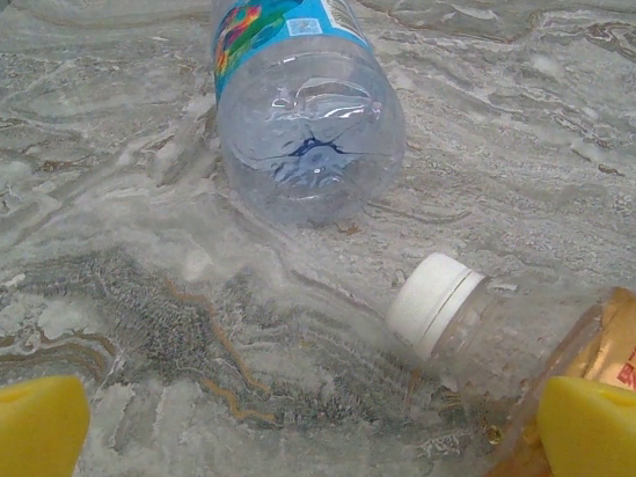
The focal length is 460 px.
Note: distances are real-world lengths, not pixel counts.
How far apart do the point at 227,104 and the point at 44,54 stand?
190 millimetres

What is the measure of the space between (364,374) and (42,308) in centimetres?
12.5

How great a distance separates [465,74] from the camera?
268 millimetres

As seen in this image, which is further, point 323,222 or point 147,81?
point 147,81

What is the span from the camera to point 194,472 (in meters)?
0.139

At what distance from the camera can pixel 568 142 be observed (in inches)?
9.16

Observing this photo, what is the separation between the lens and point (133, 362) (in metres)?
0.160

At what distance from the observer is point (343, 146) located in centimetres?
17.3

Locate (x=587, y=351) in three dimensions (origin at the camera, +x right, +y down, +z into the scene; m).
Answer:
(0.059, 0.025, 0.101)

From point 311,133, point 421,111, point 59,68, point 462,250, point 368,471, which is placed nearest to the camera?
point 368,471

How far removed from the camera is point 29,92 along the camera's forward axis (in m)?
0.255

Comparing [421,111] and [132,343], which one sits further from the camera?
[421,111]

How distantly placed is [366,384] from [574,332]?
72mm

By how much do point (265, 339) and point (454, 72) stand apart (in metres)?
0.198

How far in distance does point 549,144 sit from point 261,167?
0.153 m

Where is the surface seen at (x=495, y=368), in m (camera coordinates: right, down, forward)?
(0.044, 0.032, 0.115)

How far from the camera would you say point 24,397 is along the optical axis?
0.253 feet

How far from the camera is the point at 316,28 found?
165 millimetres

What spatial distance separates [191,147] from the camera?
0.227m

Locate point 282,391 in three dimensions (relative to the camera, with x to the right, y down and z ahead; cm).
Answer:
(-1.2, 5.2, 15.5)

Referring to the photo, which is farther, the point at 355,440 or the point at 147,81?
the point at 147,81

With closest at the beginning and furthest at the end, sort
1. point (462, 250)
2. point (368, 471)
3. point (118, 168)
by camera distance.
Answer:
1. point (368, 471)
2. point (462, 250)
3. point (118, 168)

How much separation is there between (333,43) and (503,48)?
0.172 metres
